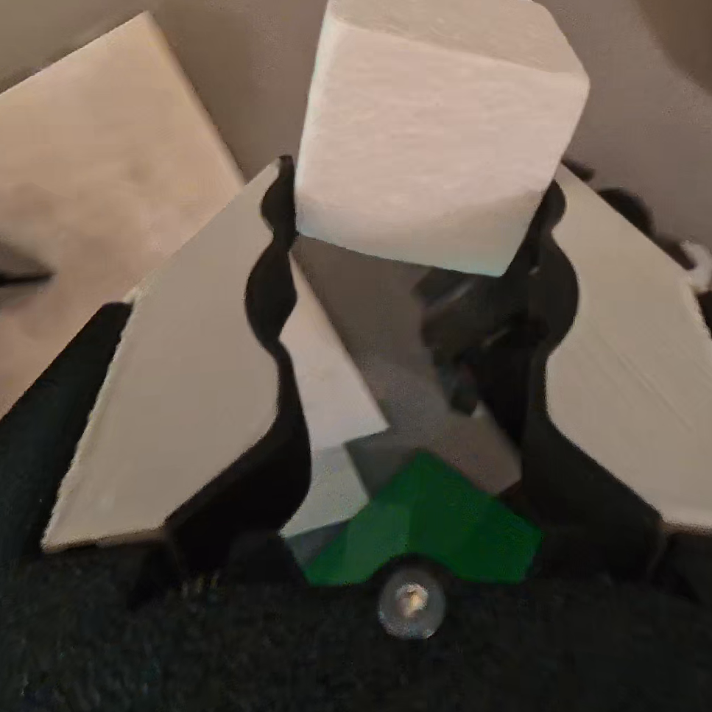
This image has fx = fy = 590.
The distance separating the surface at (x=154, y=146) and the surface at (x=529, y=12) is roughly 26.2 cm.
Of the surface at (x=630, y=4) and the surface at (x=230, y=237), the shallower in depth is the surface at (x=230, y=237).
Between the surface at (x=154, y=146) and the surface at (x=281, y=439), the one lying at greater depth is the surface at (x=154, y=146).
